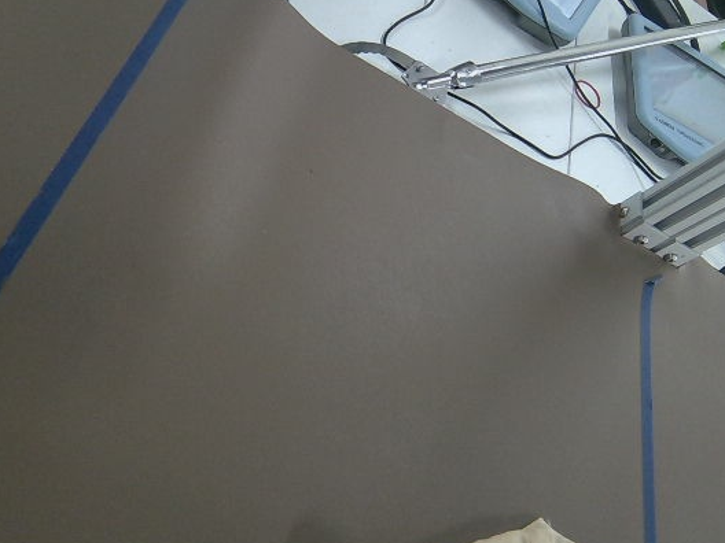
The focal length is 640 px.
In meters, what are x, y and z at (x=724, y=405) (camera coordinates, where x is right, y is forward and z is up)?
(0.273, 0.488, -0.101)

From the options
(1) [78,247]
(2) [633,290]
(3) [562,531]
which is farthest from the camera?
(2) [633,290]

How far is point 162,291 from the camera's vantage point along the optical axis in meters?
0.319

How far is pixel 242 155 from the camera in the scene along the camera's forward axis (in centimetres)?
37.7

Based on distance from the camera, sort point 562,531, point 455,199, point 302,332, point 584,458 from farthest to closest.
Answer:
1. point 455,199
2. point 584,458
3. point 562,531
4. point 302,332

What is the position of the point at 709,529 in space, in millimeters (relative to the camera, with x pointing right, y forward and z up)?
(228, 425, -171)

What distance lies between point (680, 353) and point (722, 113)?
1.783ft

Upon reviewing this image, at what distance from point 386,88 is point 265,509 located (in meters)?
0.301

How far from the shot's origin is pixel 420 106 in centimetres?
47.1

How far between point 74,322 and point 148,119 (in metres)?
0.128

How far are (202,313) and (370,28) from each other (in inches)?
17.06

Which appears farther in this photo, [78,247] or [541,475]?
[541,475]

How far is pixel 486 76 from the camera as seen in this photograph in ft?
2.142

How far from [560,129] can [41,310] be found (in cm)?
60.5

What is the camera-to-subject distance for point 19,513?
252 mm

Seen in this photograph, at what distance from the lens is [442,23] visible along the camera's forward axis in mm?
713

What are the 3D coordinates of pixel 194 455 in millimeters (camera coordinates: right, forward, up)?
(-78, 293, -85)

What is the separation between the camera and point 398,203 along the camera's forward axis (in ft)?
1.379

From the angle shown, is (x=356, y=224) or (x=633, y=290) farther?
(x=633, y=290)

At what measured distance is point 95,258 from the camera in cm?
31.0

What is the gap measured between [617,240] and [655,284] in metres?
0.046

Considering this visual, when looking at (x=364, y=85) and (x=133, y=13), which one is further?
(x=364, y=85)

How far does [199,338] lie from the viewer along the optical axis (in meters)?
0.318
